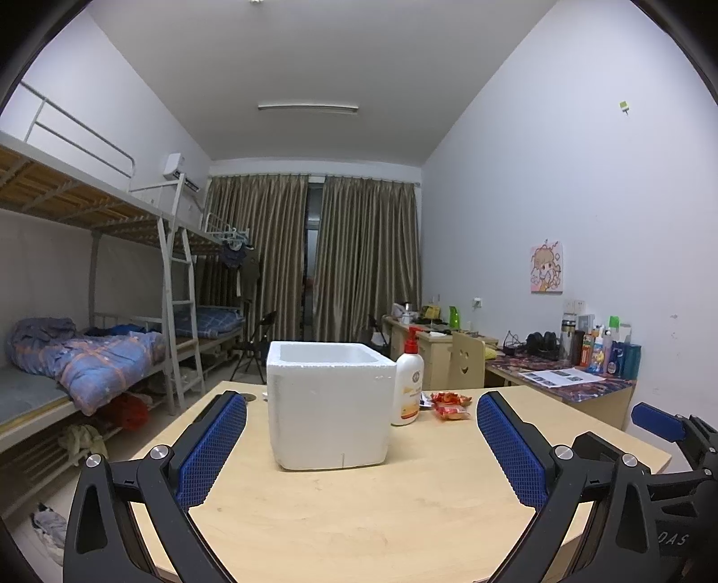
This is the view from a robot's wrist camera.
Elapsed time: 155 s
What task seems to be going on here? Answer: Possibly handling items on the table
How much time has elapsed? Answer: 155 s
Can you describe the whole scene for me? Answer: A gripper with blue textured pads reaches over a light wooden table holding a white open-topped box, a white pump bottle with a red top and some small red packets. Metal bunk beds with rumpled blue bedding line the left wall, and cluttered desks stand along the right wall below a small cartoon picture. Long striped curtains hang at the far end of the room.
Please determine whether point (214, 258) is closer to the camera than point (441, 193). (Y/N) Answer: N.
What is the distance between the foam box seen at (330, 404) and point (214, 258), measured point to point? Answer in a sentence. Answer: That's roughly 3.97 meters.
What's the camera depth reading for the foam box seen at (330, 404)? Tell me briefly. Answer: Roughly 0.34 meters from the viewpoint.
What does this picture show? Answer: It shows a dorm-style room with bunk beds and desks, seen from behind a two-fingered gripper facing a light wooden table with a white box and a pump bottle on it.
